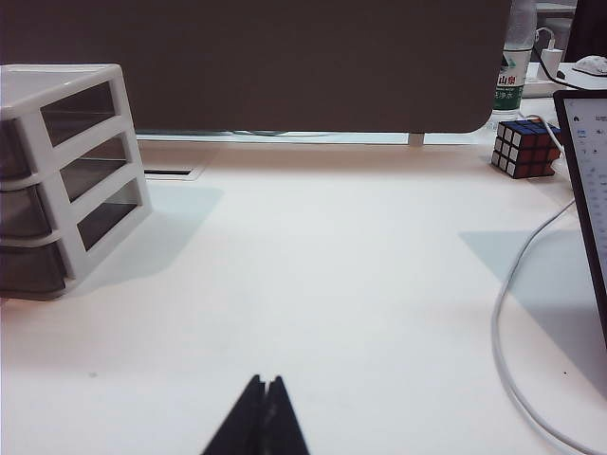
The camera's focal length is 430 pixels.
Does the gap between the lens and point (140, 146) exceed 500 mm?
=> yep
distance camera point (338, 26)
=> 588 mm
What depth does the camera see point (493, 269) at?
=> 404 mm
What's the distance from my viewpoint to point (212, 171)?
=> 612 mm
What is the distance between the camera and point (303, 214)?
=> 498 mm
Next, the distance between point (493, 269) and point (212, 171).
=> 391 mm
